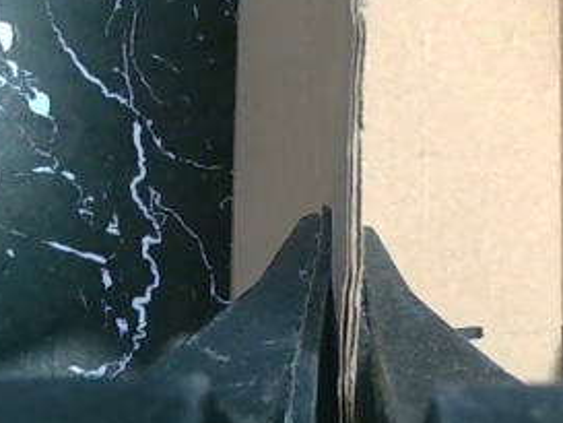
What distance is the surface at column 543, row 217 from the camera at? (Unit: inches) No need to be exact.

12 in.

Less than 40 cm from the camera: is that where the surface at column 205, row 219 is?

Yes.

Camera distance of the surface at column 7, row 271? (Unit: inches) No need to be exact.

9 in.

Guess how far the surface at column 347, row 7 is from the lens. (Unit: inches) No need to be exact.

5 in.

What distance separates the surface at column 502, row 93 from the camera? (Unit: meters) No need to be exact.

0.30 m.

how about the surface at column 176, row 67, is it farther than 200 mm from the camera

Yes.

